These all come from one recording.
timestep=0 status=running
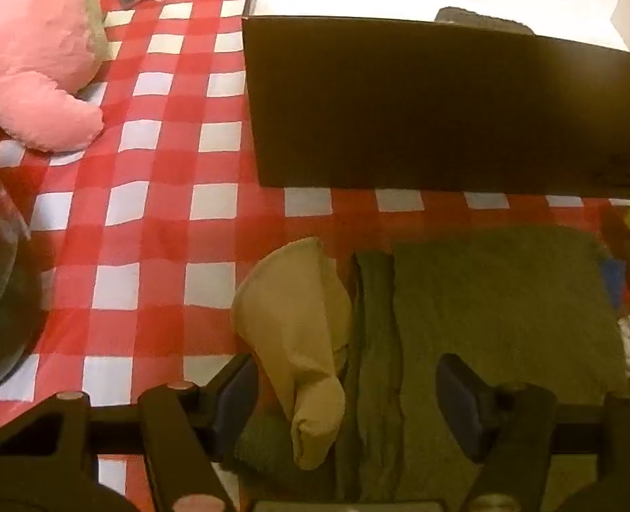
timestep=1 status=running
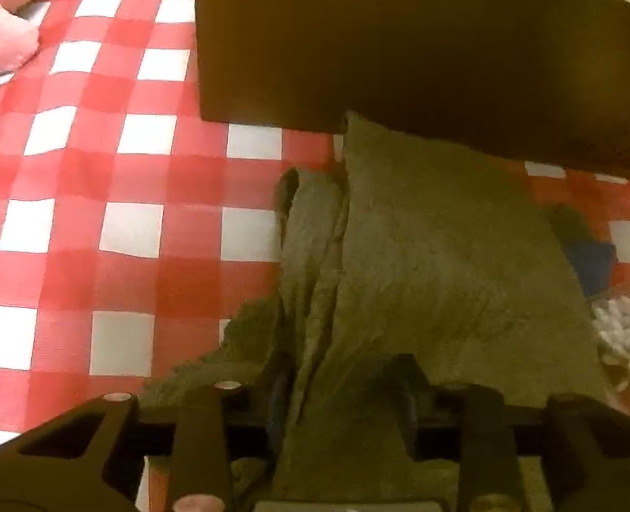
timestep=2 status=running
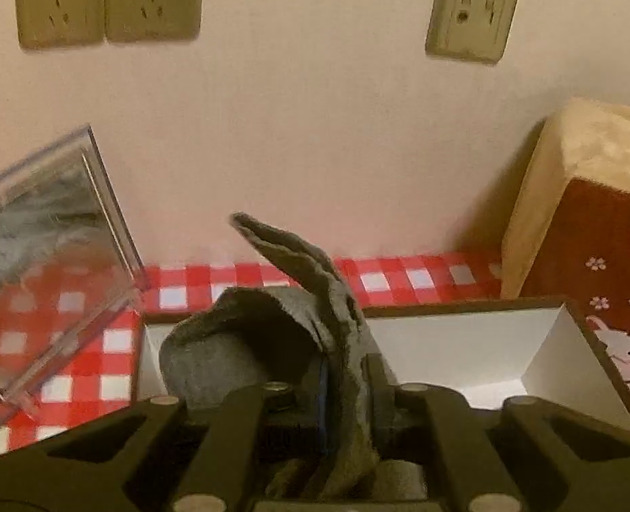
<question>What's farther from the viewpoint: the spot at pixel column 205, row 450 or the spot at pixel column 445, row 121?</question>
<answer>spot at pixel column 445, row 121</answer>
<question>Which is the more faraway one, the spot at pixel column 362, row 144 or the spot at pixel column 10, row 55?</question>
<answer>spot at pixel column 362, row 144</answer>
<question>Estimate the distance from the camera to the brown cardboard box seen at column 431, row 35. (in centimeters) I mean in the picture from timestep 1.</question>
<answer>19.5</answer>
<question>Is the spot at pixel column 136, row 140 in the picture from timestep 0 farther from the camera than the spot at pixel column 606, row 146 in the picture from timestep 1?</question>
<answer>Yes.</answer>
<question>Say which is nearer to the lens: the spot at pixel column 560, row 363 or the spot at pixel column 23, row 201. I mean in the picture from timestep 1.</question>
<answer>spot at pixel column 560, row 363</answer>
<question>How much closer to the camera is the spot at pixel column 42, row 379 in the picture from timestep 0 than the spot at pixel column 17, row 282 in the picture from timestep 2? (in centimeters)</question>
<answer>13.2</answer>
